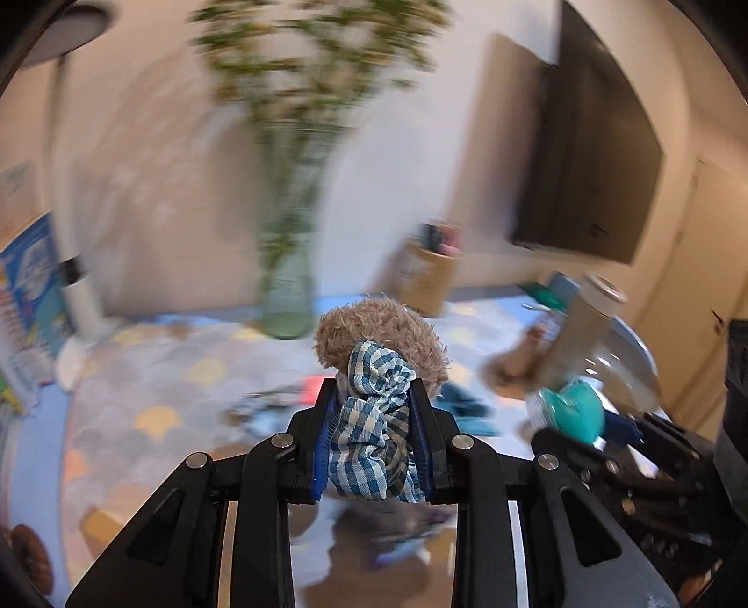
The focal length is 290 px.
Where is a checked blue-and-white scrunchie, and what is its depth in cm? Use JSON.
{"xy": [370, 450], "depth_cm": 8.7}
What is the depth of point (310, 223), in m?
0.353
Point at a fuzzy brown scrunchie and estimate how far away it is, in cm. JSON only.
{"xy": [383, 322], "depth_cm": 10.3}
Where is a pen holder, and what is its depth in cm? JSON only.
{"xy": [424, 285], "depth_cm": 46.5}
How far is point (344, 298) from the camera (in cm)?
50.9
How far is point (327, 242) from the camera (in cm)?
44.3
